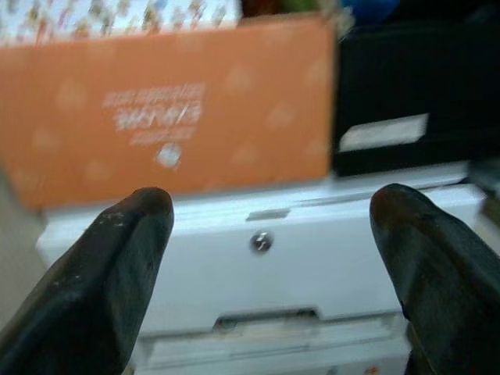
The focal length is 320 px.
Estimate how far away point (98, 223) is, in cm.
6.9
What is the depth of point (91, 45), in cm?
22.8
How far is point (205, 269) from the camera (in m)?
0.33
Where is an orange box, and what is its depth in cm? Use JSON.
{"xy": [217, 109], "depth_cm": 25.6}
